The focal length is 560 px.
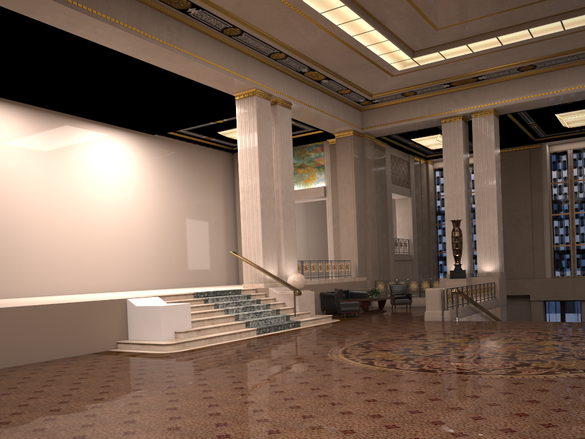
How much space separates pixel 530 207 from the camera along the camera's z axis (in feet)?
78.8

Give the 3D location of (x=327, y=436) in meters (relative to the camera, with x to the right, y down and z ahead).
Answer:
(0.27, 1.73, 4.33)

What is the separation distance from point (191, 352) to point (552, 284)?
716 inches

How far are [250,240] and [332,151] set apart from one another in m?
7.43

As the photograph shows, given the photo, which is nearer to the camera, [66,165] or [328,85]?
[66,165]

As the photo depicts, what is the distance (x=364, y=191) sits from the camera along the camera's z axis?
2093 centimetres

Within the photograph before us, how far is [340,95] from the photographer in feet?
63.9

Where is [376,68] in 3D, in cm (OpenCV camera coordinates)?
(250, -445, 1734)

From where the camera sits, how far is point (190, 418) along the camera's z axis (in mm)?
5096

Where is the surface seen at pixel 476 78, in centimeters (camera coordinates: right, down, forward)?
(581, -441, 1829)

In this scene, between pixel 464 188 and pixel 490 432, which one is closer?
pixel 490 432

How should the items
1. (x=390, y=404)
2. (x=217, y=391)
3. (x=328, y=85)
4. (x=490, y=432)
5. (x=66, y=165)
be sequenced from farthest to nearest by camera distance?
(x=328, y=85) → (x=66, y=165) → (x=217, y=391) → (x=390, y=404) → (x=490, y=432)

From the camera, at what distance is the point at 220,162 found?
23.1m

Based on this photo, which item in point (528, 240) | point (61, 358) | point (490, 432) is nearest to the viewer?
point (490, 432)

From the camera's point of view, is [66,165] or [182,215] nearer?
[66,165]

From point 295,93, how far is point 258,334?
8.06 meters

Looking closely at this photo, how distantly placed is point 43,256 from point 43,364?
7719 mm

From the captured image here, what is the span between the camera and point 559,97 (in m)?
17.6

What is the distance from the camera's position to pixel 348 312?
15.7m

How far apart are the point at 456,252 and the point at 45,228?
12.3 m

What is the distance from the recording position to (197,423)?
4.90 metres

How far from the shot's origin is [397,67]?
17312 mm

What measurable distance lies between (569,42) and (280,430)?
15.2 m
